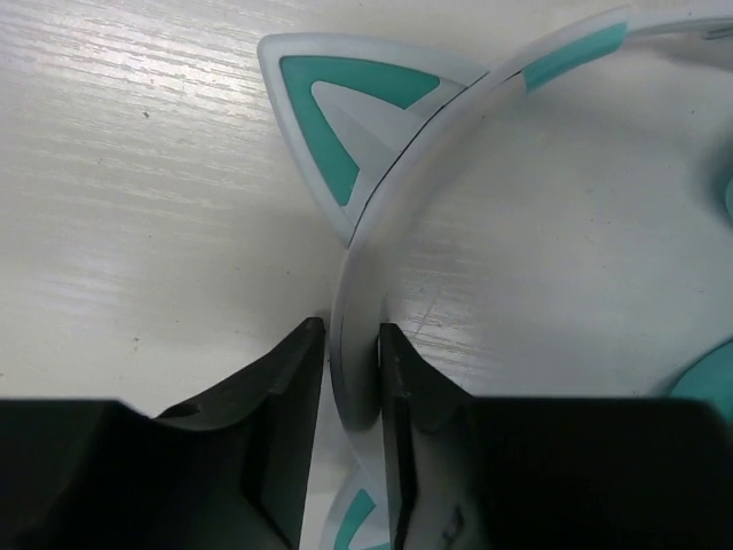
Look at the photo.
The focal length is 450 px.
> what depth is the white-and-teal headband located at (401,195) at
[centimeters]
About 13.3 cm
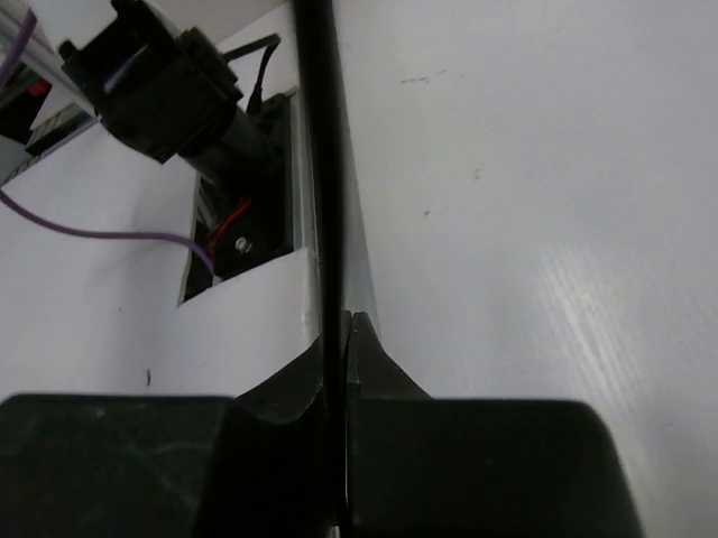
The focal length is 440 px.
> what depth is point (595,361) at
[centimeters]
About 19.8 cm
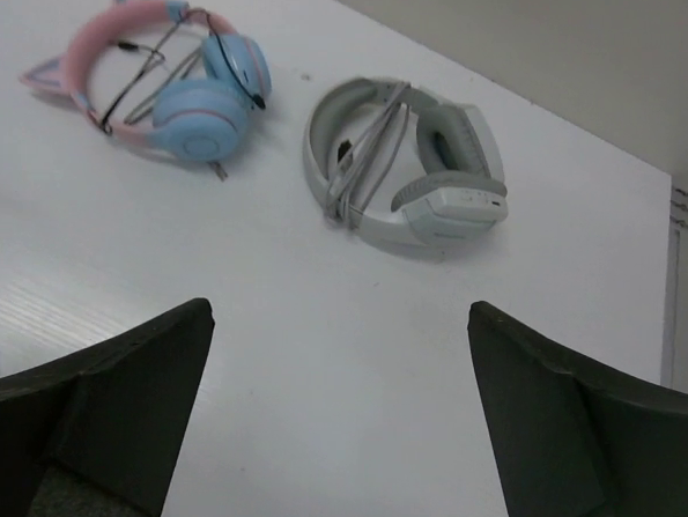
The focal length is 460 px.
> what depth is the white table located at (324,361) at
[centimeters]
About 43.0 cm
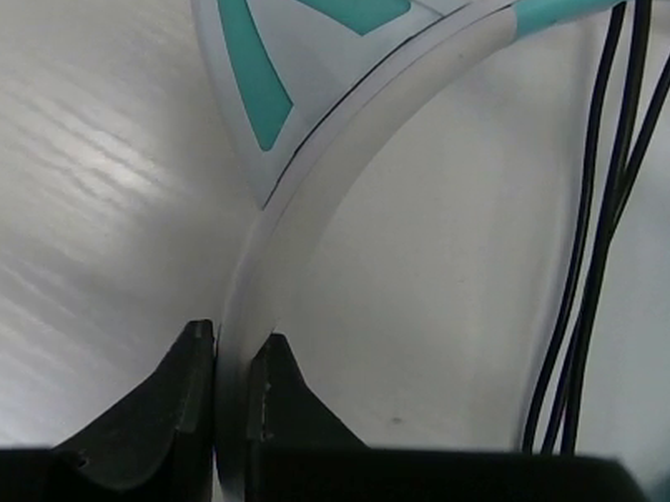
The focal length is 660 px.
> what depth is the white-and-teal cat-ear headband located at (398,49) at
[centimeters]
About 12.1 cm
